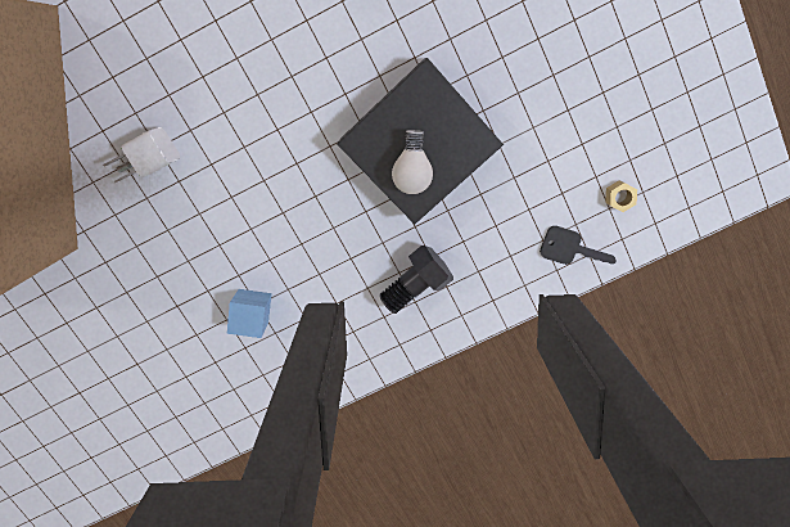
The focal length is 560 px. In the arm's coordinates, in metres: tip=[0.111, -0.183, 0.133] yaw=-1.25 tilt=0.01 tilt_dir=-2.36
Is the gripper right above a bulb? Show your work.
Bulb: at (412, 166)
Spot straight below the gripper: (409, 163)
Error right in the picture ≈ 0.002 m
Error up in the picture ≈ -0.002 m
Picture right, in the arm's axes = (cos(yaw), sin(yaw)) = (cos(-1.25), sin(-1.25)) = (0.315, -0.949)
Picture up, in the arm's axes = (-sin(yaw), cos(yaw)) = (0.949, 0.315)
Move = error right · picture right + error up · picture up = 0.002 · (0.315, -0.949) + (-0.002) · (0.949, 0.315) = (-0.001, -0.003) m
New position = tip + move = (0.111, -0.183) + (-0.001, -0.003) = (0.110, -0.186) m
Length of the move = √((-0.001)² + (-0.003)²) = 0.003 m
Lined up (within 0.02 m)? 0.003 < 0.02, so yes
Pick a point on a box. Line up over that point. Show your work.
Box: at (442, 143)
Spot straight below the gripper: (409, 163)
Error right in the picture ≈ 0.023 m
Error up in the picture ≈ 0.009 m
Picture right, in the arm's axes = (cos(yaw), sin(yaw)) = (cos(-1.25), sin(-1.25)) = (0.315, -0.949)
Picture up, in the arm's axes = (-sin(yaw), cos(yaw)) = (0.949, 0.315)
Move = error right · picture right + error up · picture up = 0.023 · (0.315, -0.949) + 0.009 · (0.949, 0.315) = (0.016, -0.019) m
New position = tip + move = (0.111, -0.183) + (0.016, -0.019) = (0.127, -0.202) m
Length of the move = √(0.016² + (-0.019)²) = 0.025 m
Lined up to begin with (within 0.02 m)? 0.025 ≥ 0.02, so no
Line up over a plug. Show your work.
Plug: at (147, 153)
Spot straight below the gripper: (409, 163)
Error right in the picture ≈ -0.173 m
Error up in the picture ≈ 0.007 m
Picture right, in the arm's axes = (cos(yaw), sin(yaw)) = (cos(-1.25), sin(-1.25)) = (0.315, -0.949)
Picture up, in the arm's axes = (-sin(yaw), cos(yaw)) = (0.949, 0.315)
Move = error right · picture right + error up · picture up = -0.173 · (0.315, -0.949) + 0.007 · (0.949, 0.315) = (-0.048, 0.166) m
New position = tip + move = (0.111, -0.183) + (-0.048, 0.166) = (0.063, -0.017) m
Length of the move = √((-0.048)² + 0.166²) = 0.173 m
Lined up to begin with (within 0.02 m)? 0.173 ≥ 0.02, so no
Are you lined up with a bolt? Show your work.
Bolt: at (416, 279)
Spot straight below the gripper: (409, 163)
Error right in the picture ≈ 0.004 m
Error up in the picture ≈ -0.090 m
Picture right, in the arm's axes = (cos(yaw), sin(yaw)) = (cos(-1.25), sin(-1.25)) = (0.315, -0.949)
Picture up, in the arm's axes = (-sin(yaw), cos(yaw)) = (0.949, 0.315)
Move = error right · picture right + error up · picture up = 0.004 · (0.315, -0.949) + (-0.090) · (0.949, 0.315) = (-0.084, -0.032) m
New position = tip + move = (0.111, -0.183) + (-0.084, -0.032) = (0.027, -0.215) m
Length of the move = √((-0.084)² + (-0.032)²) = 0.090 m
Lined up (within 0.02 m)? 0.090 ≥ 0.02, so no
